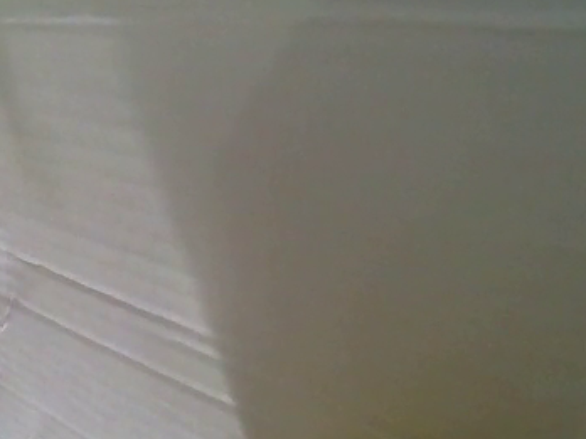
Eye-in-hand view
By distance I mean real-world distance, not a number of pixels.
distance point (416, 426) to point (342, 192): 2.8 cm
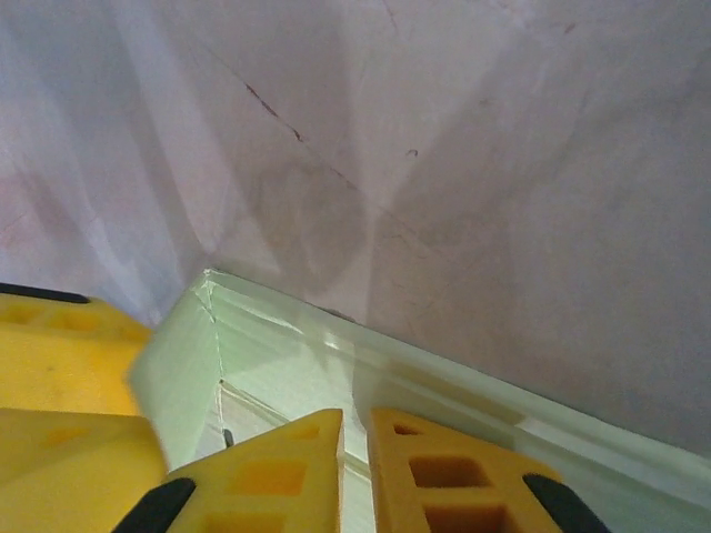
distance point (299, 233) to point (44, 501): 5.8 cm
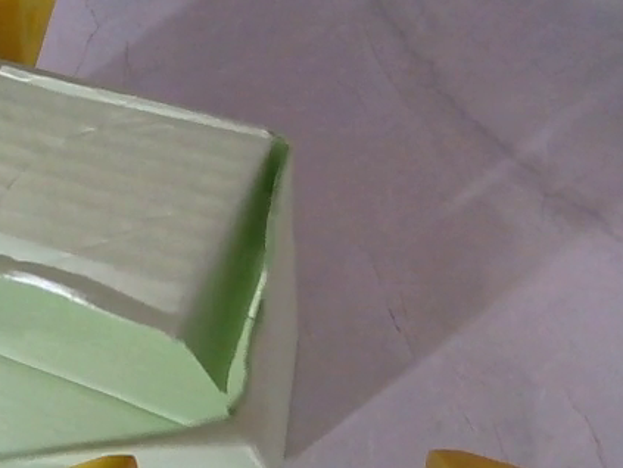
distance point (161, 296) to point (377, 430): 11.0 cm
